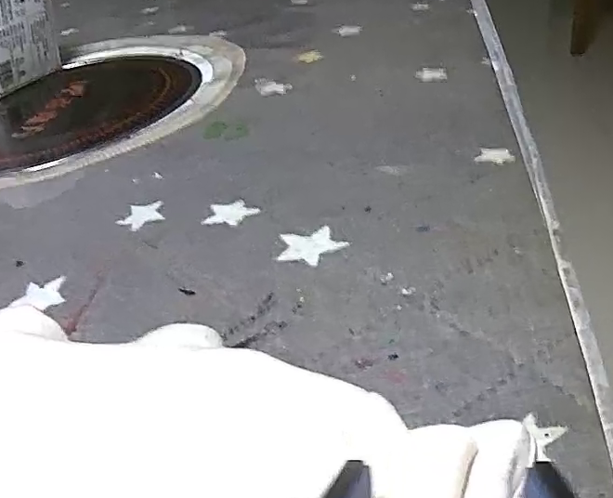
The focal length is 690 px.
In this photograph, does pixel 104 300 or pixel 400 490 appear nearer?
pixel 400 490

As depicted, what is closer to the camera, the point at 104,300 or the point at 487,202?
the point at 104,300

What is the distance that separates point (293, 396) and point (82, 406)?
6.8 centimetres

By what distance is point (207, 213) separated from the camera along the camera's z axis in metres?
0.34

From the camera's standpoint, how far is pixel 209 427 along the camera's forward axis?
18.6 cm

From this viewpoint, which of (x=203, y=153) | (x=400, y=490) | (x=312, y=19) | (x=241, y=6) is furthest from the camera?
(x=241, y=6)

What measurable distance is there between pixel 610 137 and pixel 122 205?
1879mm

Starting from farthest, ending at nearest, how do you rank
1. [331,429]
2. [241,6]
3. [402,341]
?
1. [241,6]
2. [402,341]
3. [331,429]

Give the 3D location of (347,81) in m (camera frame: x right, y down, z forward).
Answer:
(0.027, -0.120, 0.487)

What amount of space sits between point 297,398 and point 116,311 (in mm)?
116

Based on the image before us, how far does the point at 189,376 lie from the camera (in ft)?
0.68

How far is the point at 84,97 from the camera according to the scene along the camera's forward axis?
0.54 meters

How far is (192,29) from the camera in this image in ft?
2.18

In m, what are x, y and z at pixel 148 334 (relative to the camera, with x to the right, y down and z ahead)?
(-0.060, 0.031, 0.252)

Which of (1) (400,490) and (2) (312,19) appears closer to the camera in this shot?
(1) (400,490)

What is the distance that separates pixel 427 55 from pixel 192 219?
0.913 feet

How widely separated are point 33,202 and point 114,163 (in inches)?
2.21

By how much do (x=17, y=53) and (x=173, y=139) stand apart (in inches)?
9.97

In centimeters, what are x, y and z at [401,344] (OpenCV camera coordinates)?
(3.4, 3.4, 24.7)

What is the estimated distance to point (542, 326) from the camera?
0.25 meters

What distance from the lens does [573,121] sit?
203.2 cm

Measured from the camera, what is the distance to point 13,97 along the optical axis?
567 millimetres

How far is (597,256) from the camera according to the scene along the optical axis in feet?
4.63
